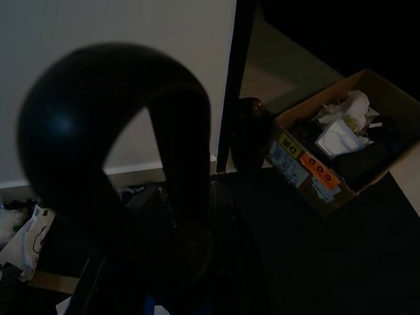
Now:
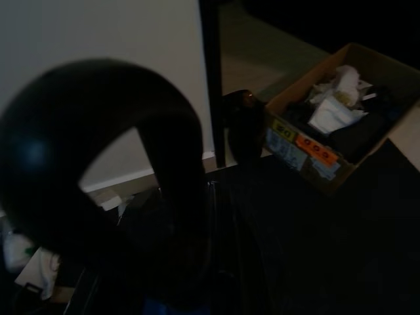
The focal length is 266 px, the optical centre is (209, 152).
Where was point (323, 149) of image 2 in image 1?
[326, 171]
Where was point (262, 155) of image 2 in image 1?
[262, 166]
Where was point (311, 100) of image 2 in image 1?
[319, 120]
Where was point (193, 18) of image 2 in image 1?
[226, 22]
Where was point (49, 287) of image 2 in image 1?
[31, 269]
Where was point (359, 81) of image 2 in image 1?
[368, 108]
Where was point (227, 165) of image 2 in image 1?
[227, 170]
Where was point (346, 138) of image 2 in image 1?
[349, 164]
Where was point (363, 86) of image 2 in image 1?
[371, 114]
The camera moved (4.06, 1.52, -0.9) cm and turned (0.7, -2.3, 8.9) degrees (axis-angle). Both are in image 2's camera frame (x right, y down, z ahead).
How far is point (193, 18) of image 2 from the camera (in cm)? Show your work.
In image 1: (226, 22)
Lens distortion: small
Corrected for the turn = (226, 22) rotated by (-0.7, 2.3, -8.9) degrees = (217, 24)
Shift in x = 217 - 193 = 24 px
Pixels from centre = 217 - 209 = 8 px
Depth = (focal length * move right - pixels from centre * move ahead) / shift = (266 * 4.06 - 8 * (-0.9)) / 24 = (1079.96 - (-7.2)) / 24 = 1087.16 / 24 = 45.3 cm
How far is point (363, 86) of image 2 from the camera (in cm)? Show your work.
In image 1: (371, 114)
Lens distortion: small
Corrected for the turn = (371, 114) rotated by (-0.7, 2.3, -8.9) degrees = (378, 90)
Shift in x = 378 - 363 = 15 px
Pixels from centre = 378 - 209 = 169 px
Depth = (focal length * move right - pixels from centre * move ahead) / shift = (266 * 4.06 - 169 * (-0.9)) / 15 = (1079.96 - (-152.1)) / 15 = 1232.06 / 15 = 82.1 cm
